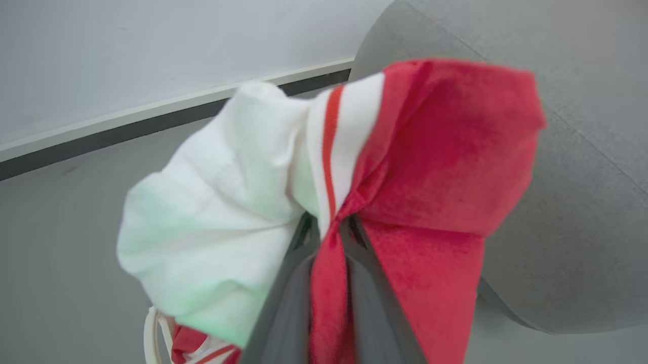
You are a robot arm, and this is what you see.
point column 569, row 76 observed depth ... 27.5 cm
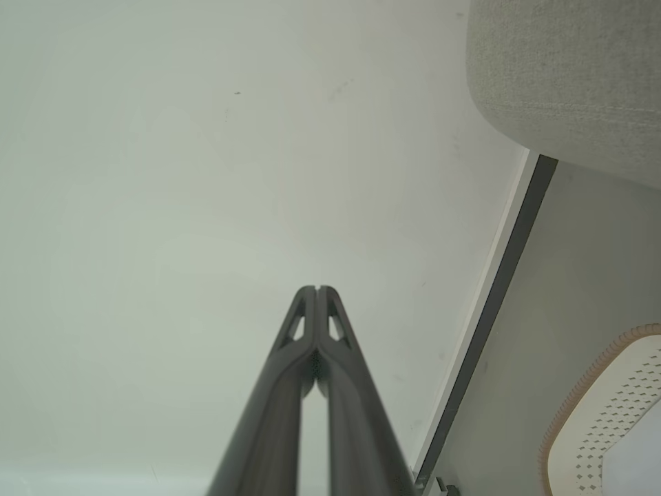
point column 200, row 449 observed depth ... 90.9 cm
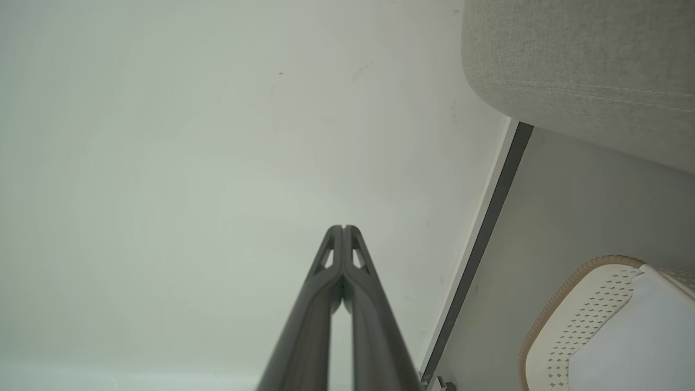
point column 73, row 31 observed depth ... 47.5 cm
